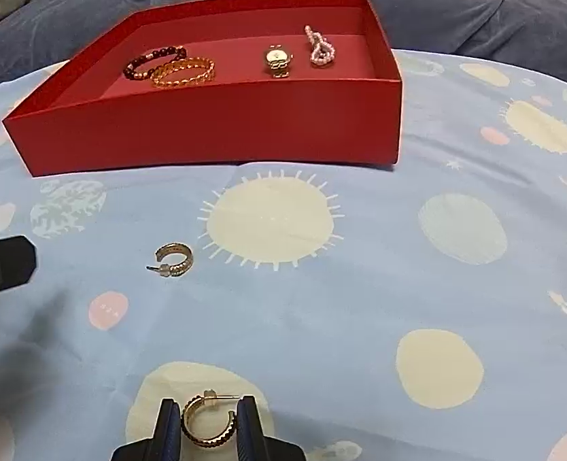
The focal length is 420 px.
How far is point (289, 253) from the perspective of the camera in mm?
185

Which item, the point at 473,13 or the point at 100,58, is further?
the point at 473,13

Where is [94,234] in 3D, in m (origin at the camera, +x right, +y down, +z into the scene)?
(-0.097, 0.000, 0.203)

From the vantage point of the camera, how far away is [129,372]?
145 mm

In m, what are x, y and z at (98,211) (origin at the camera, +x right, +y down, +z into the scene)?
(-0.100, -0.013, 0.215)

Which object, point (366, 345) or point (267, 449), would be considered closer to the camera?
point (267, 449)

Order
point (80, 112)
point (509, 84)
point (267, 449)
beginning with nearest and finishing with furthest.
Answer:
point (267, 449), point (80, 112), point (509, 84)

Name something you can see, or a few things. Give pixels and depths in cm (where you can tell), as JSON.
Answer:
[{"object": "small gold C-shaped hoop earring", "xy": [204, 420]}, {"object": "pale blue planet-print cloth", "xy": [444, 282], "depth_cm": 17.1}]

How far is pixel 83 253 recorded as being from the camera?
7.58 inches

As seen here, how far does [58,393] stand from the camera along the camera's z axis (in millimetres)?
137

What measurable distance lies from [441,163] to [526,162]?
0.208ft

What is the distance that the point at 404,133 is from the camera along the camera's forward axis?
0.823 feet

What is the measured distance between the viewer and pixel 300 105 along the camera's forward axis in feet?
0.67

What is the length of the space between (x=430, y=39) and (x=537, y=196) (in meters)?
0.61

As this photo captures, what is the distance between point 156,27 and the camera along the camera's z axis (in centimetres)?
40.1

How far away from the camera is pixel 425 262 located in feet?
0.59

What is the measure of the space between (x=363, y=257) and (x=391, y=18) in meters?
0.68

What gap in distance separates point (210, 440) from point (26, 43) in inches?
42.52
